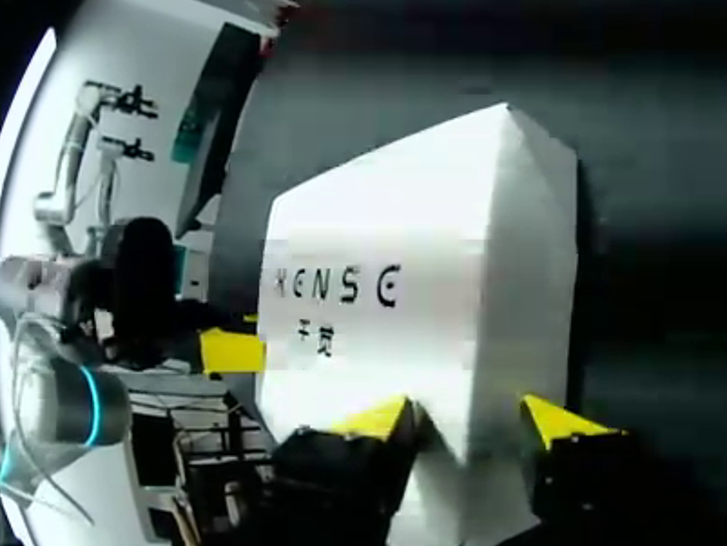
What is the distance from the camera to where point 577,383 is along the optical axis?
0.11m

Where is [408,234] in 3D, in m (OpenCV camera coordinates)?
(0.016, -0.013, 0.130)

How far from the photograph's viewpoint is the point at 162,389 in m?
1.56

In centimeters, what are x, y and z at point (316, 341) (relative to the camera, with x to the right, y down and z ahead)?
(-2.3, 3.2, 17.5)

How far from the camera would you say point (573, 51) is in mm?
125

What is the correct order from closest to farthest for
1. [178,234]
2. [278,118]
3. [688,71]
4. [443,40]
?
[688,71], [443,40], [278,118], [178,234]

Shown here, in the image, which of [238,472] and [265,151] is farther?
[238,472]

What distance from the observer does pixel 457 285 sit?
0.354 feet

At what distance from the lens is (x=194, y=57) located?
8.590ft

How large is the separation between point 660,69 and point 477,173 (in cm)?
8.4

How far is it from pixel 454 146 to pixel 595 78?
69 millimetres

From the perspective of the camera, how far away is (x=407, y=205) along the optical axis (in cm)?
13.3

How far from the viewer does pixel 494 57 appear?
0.542ft

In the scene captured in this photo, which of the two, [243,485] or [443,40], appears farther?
[243,485]

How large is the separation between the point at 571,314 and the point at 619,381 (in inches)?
1.16

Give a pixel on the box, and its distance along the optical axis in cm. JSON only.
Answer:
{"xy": [417, 282], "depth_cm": 12.2}

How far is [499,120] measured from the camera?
4.14 inches

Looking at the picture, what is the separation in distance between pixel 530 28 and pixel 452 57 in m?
0.06
